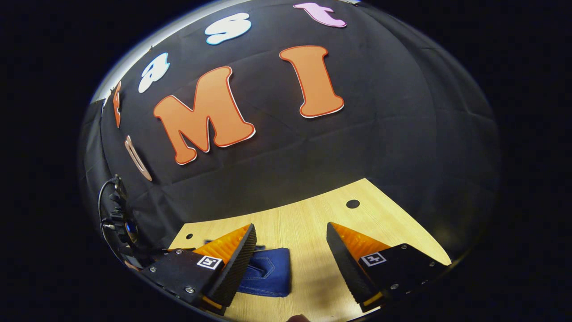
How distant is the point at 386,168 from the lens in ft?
2.005

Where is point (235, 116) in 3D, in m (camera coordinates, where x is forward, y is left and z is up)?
(0.424, 0.170, 0.177)

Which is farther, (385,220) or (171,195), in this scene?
(171,195)

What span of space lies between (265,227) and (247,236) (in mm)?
494

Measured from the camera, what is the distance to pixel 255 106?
419mm

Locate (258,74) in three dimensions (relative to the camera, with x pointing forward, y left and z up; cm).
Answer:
(36.4, 9.1, 32.7)

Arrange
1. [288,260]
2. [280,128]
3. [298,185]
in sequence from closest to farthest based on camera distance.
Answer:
[288,260] < [280,128] < [298,185]

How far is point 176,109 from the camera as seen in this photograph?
0.364 m

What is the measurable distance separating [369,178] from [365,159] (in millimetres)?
134

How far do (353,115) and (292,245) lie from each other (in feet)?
1.881

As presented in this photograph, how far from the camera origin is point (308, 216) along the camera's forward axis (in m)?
0.549

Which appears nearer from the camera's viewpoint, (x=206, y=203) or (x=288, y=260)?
(x=288, y=260)

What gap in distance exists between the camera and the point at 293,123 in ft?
1.517

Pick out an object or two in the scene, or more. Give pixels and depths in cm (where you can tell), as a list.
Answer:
- table (380, 210): 43.1 cm
- jeans (270, 277)

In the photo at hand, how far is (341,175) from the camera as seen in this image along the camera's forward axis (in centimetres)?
60.5

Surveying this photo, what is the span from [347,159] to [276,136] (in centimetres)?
31.0

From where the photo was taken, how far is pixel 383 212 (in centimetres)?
41.4

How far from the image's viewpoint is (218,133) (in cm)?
44.2
